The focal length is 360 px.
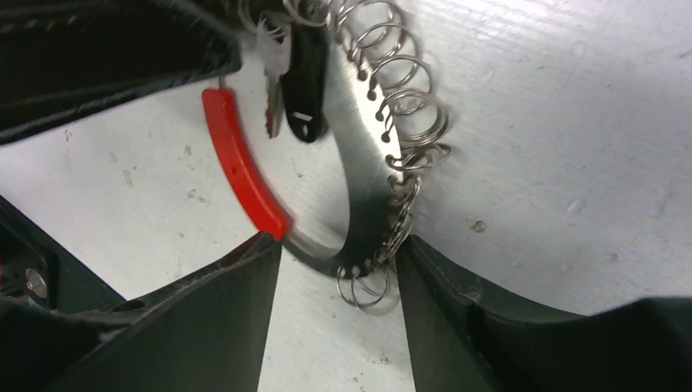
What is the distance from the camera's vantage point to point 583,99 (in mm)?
111

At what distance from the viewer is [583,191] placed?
0.390ft

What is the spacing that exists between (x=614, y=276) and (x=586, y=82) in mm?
66

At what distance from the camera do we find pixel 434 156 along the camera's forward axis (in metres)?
0.137

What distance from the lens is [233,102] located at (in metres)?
0.171

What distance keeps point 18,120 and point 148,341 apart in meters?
0.081

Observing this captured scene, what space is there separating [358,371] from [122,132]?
196mm

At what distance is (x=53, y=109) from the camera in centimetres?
9.6

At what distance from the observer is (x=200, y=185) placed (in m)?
0.199

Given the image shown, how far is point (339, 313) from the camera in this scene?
18.3 centimetres

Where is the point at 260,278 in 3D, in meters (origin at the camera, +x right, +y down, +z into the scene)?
(-0.027, 0.026, 0.114)

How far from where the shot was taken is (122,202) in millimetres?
238

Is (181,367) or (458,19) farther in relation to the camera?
(458,19)

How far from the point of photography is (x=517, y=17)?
112mm

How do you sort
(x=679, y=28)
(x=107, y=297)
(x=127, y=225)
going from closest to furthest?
(x=679, y=28) → (x=127, y=225) → (x=107, y=297)

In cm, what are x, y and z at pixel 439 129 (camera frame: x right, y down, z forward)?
(3.5, -2.5, 13.3)

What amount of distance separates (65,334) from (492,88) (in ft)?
0.414

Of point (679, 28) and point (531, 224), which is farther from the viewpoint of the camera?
point (531, 224)

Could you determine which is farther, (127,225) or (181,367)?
(127,225)

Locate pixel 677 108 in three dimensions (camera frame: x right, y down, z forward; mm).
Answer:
(95, -25, 102)

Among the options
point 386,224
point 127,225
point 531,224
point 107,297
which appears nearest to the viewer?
point 531,224

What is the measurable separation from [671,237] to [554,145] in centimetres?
4.5

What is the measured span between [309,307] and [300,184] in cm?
6.8
